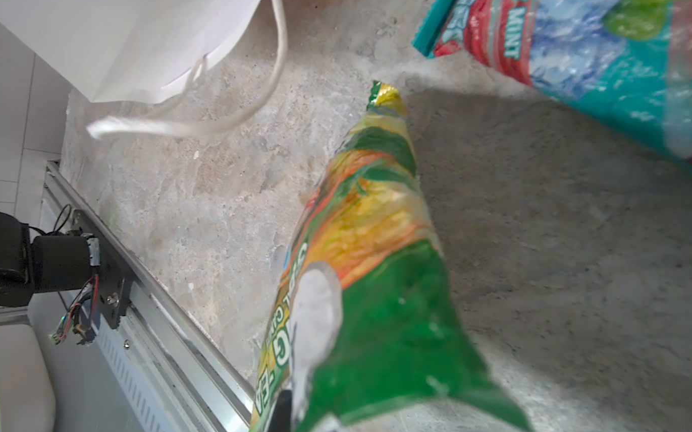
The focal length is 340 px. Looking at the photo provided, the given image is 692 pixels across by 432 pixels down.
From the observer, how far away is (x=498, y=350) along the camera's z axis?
15.7 centimetres

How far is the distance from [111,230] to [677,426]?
48.3 cm

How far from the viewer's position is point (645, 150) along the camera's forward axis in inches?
5.32

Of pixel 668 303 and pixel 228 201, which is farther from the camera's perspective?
pixel 228 201

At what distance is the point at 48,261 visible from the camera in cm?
33.9

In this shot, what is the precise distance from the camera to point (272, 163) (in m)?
0.237

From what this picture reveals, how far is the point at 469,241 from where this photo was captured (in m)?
0.165

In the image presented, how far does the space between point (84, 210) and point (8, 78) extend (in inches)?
10.80

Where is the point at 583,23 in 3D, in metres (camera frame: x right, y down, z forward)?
(0.073, -0.056, 0.118)

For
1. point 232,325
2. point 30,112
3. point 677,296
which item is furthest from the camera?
point 30,112

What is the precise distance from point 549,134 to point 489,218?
0.126ft

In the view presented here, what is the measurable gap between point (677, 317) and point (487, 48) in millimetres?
108

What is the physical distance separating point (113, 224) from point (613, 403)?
0.465 m

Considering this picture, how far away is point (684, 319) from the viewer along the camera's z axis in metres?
0.129

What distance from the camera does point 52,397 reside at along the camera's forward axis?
464 millimetres

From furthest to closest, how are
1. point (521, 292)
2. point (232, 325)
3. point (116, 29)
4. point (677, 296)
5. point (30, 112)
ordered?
point (30, 112), point (232, 325), point (116, 29), point (521, 292), point (677, 296)

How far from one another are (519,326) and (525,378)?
20mm

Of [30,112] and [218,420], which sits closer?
[218,420]

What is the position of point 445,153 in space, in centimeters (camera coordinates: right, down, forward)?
(4.6, -2.8, 17.2)

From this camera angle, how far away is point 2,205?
52.9 cm

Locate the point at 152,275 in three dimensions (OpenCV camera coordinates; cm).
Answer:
(-20.3, 5.9, 33.1)

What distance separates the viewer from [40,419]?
44.2 centimetres

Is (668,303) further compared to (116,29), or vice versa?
(116,29)
